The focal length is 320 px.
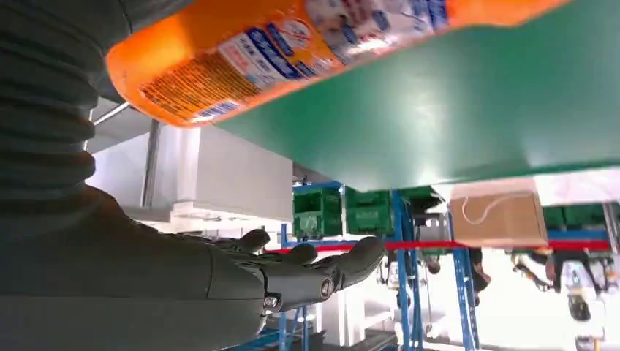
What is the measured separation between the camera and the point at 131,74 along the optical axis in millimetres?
171

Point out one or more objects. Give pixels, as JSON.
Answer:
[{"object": "orange bottle", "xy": [292, 44]}]
